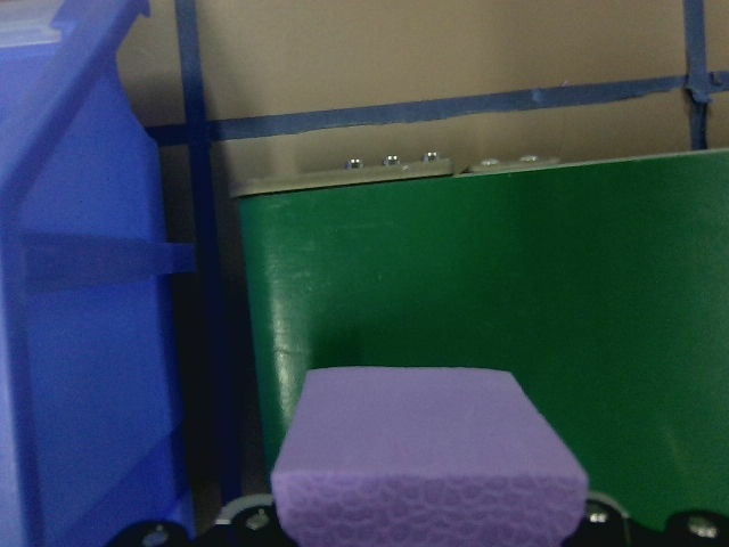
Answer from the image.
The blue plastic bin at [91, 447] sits 6.5 in from the camera.
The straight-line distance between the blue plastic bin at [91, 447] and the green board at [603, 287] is 7.0 in.
